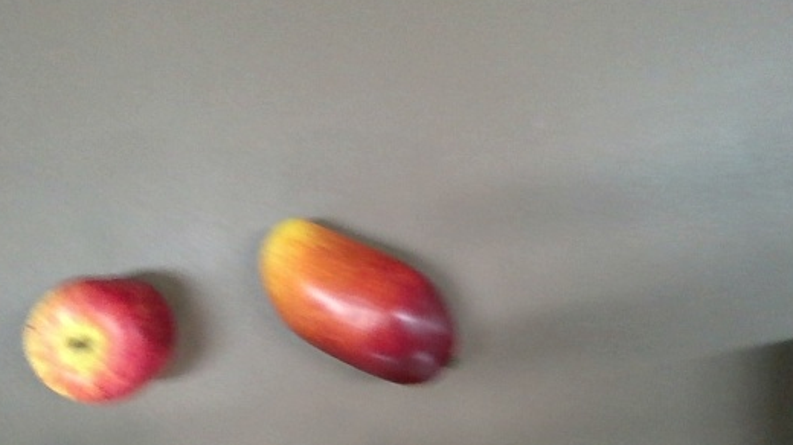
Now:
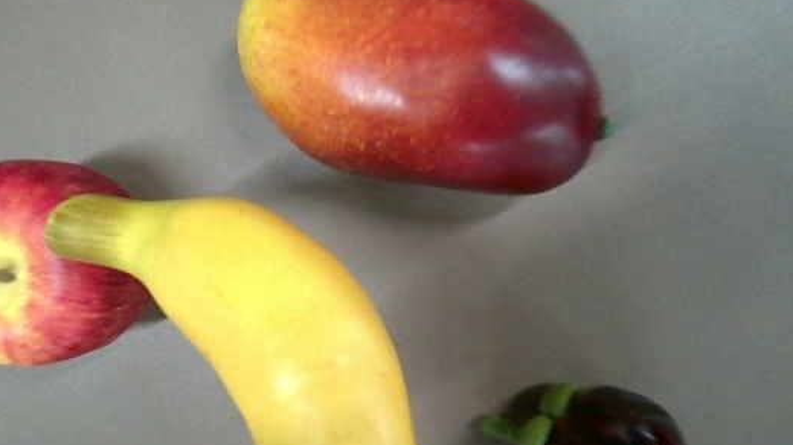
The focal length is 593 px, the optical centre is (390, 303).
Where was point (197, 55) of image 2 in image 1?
[236, 231]
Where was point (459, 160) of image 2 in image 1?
[367, 359]
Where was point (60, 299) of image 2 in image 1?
[113, 370]
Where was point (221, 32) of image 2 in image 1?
[255, 222]
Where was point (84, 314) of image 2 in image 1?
[124, 381]
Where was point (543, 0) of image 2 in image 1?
[451, 266]
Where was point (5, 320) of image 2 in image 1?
[76, 373]
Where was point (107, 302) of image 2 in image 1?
[138, 376]
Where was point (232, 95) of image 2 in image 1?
[250, 260]
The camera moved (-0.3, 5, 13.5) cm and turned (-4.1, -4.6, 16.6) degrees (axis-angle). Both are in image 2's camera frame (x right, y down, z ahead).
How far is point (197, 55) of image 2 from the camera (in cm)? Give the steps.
Same point in image 1: (236, 231)
Lens distortion: small
Corrected for the turn = (236, 231) rotated by (4.1, 4.6, -16.6) degrees = (264, 230)
Shift in y = 230 - 55 = 175 px
Pixels from centre = 230 - 303 = -73 px
Depth = (focal length * move down - pixels from centre * move ahead) / shift = (593 * 5 - (-73) * 13.5) / 175 = (2965 - (-985.5)) / 175 = 3950.5 / 175 = 22.6 cm
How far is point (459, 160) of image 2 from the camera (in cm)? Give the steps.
Same point in image 1: (367, 359)
Lens distortion: small
Corrected for the turn = (367, 359) rotated by (4.1, 4.6, -16.6) degrees = (425, 314)
Shift in y = 314 - 160 = 154 px
Pixels from centre = 314 - 303 = 11 px
Depth = (focal length * move down - pixels from centre * move ahead) / shift = (593 * 5 - 11 * 13.5) / 154 = (2965 - 148.5) / 154 = 2816.5 / 154 = 18.3 cm
